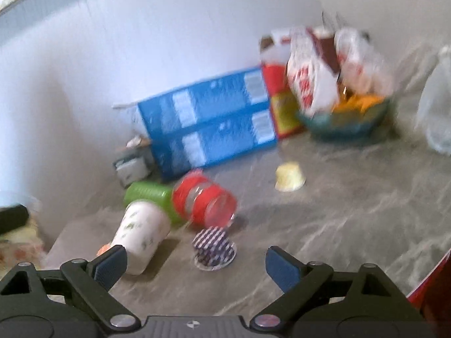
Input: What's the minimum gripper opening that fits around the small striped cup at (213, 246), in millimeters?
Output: 46 mm
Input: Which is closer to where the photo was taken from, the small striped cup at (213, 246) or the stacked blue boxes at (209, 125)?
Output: The small striped cup
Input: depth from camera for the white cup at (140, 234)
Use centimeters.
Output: 28.6 cm
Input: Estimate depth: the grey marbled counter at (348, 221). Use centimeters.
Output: 24.2 cm
